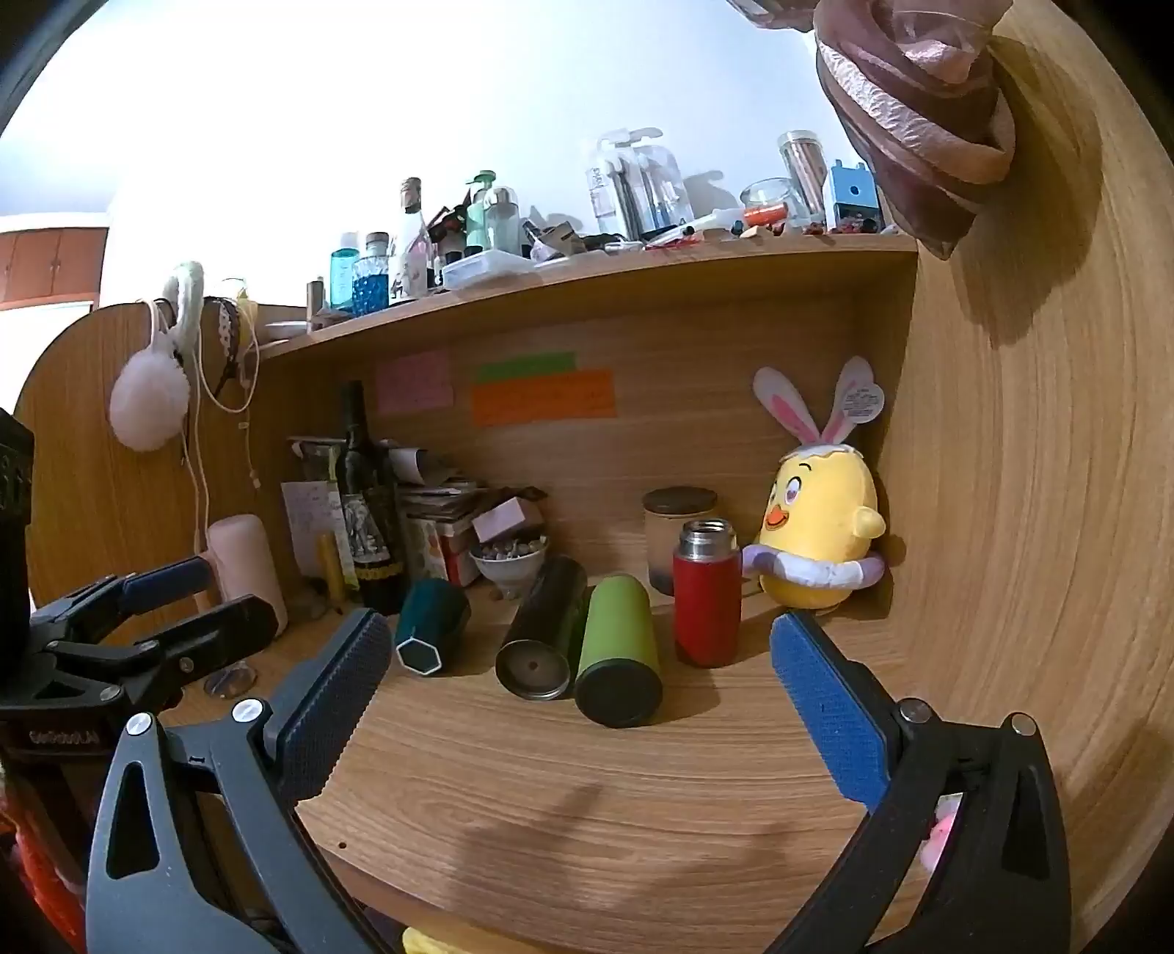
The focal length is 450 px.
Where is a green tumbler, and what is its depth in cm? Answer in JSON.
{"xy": [617, 687], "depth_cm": 31.2}
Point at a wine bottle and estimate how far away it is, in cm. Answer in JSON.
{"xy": [365, 481], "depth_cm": 50.4}
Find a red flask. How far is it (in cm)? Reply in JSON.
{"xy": [706, 561], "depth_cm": 36.0}
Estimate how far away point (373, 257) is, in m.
0.441
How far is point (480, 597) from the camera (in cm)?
58.2
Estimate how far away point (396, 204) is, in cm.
61.0
